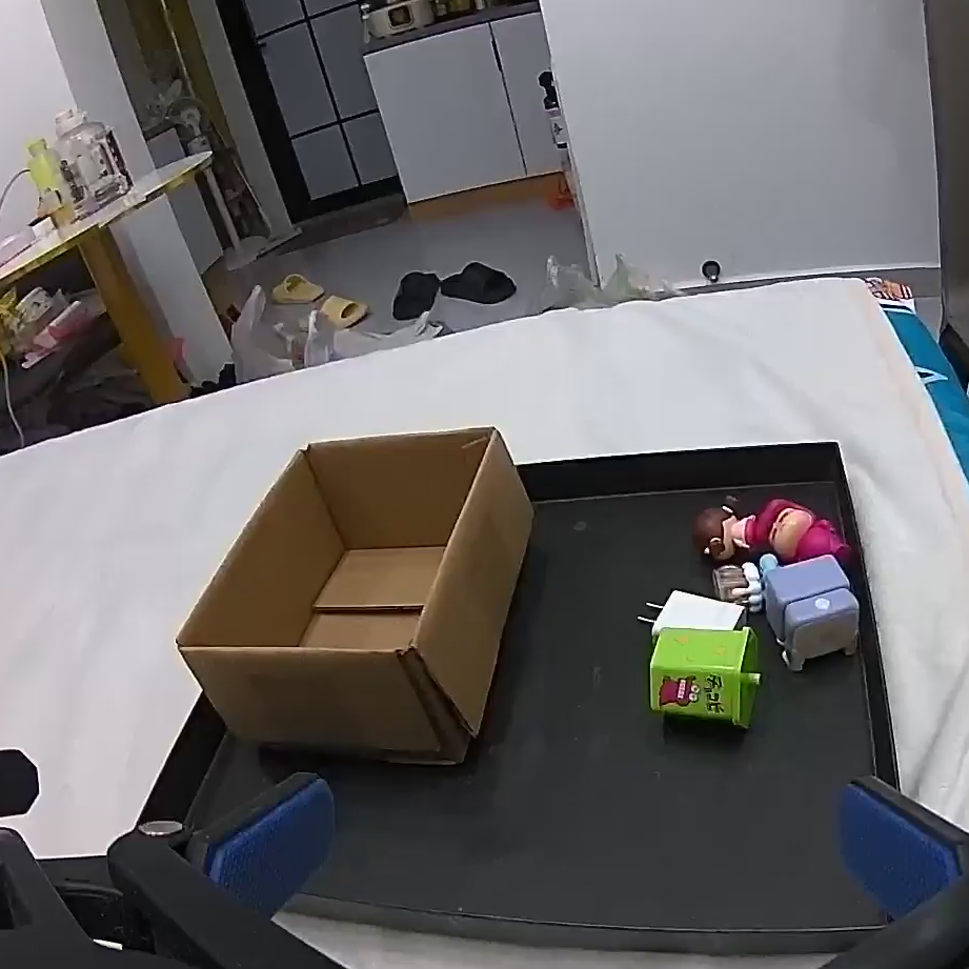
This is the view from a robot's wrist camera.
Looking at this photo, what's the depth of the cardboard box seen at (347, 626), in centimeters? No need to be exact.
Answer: 51 cm
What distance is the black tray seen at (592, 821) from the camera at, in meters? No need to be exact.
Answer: 0.39 m
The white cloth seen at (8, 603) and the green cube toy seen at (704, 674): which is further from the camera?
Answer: The white cloth
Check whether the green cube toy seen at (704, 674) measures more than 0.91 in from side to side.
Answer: Yep
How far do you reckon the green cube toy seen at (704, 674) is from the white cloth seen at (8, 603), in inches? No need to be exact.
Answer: 28 in
